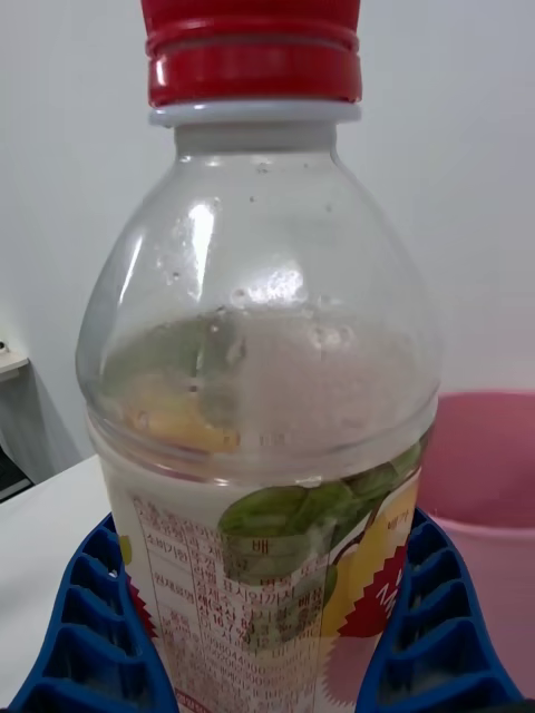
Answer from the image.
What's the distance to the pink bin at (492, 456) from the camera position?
Its depth is about 13.5 in.
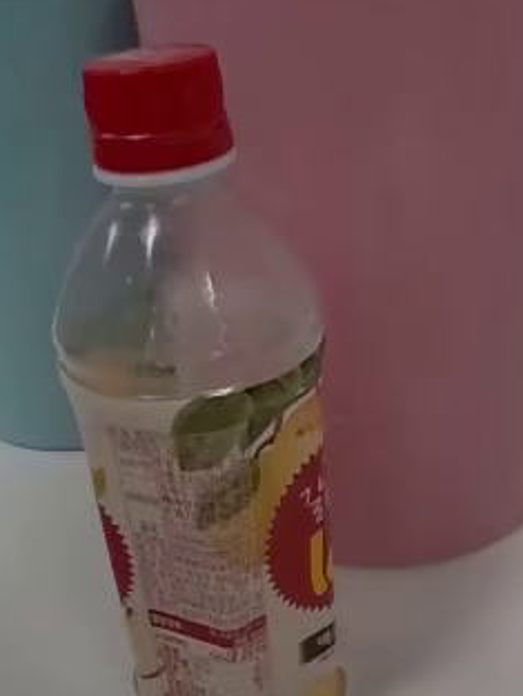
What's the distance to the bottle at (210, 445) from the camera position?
Its depth is about 8.0 in.
